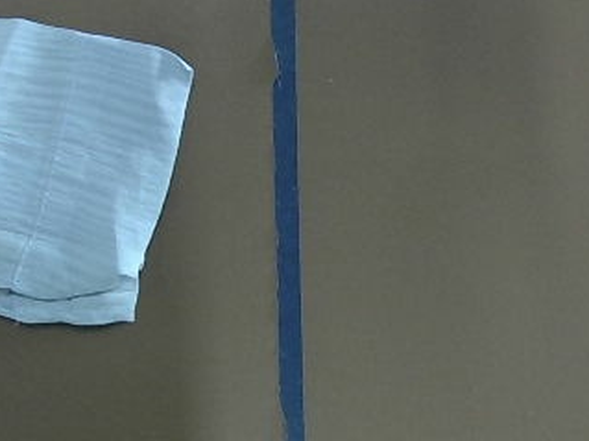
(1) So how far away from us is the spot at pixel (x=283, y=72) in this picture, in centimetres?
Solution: 35.3
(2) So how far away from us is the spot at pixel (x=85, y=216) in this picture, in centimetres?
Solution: 35.0
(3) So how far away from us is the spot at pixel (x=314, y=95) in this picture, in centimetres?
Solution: 35.2
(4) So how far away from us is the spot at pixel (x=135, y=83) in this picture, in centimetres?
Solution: 35.1
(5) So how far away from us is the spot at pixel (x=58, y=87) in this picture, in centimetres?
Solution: 35.4
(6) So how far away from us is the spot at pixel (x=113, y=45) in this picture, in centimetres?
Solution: 35.2
